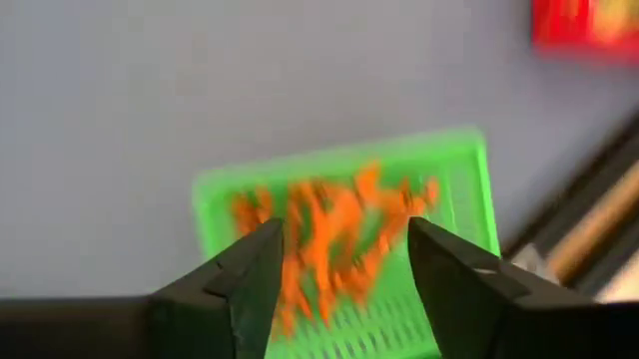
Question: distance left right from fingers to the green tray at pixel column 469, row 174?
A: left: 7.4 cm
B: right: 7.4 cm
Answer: B

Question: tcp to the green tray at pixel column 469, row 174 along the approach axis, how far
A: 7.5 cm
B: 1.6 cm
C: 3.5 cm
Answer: A

